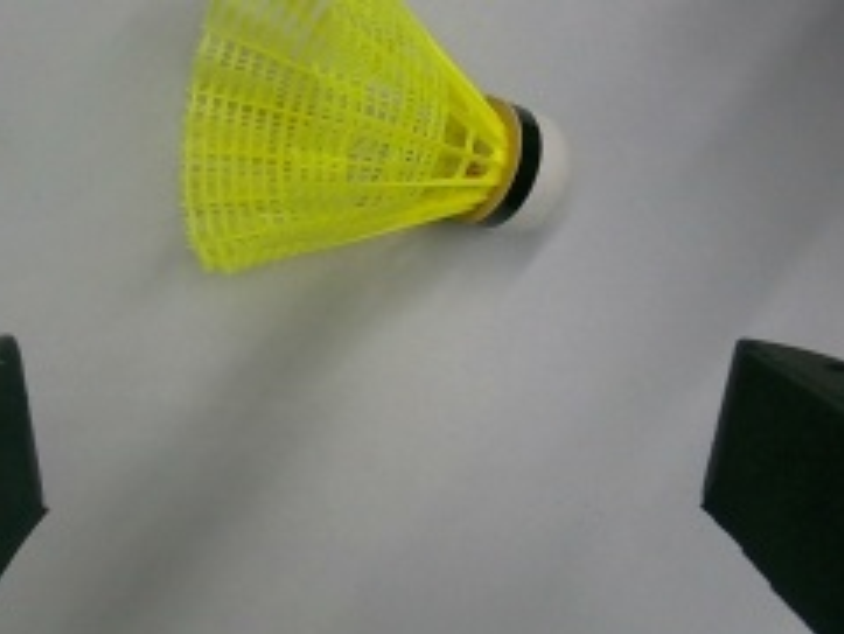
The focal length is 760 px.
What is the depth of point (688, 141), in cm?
19.5
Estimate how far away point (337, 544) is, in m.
0.175
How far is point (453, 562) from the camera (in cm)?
18.3
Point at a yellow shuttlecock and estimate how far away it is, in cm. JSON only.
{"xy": [429, 145], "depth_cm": 14.4}
